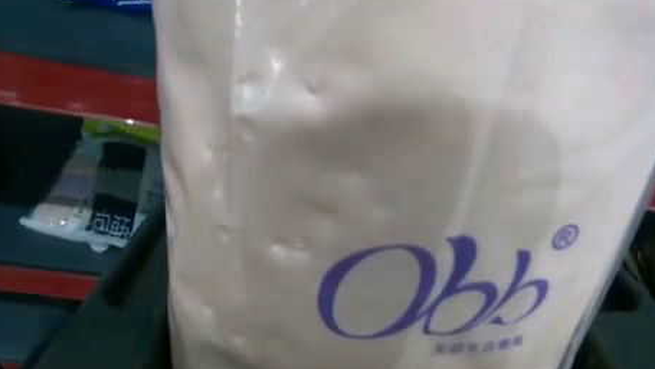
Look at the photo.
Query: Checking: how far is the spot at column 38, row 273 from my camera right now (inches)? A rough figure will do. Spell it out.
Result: twenty-six inches
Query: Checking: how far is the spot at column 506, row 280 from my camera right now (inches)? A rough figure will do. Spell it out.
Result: three inches
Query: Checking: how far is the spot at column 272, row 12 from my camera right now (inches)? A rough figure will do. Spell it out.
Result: two inches
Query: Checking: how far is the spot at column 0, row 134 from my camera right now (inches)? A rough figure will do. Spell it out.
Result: twenty-nine inches
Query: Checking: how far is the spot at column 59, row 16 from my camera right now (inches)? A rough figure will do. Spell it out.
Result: fourteen inches
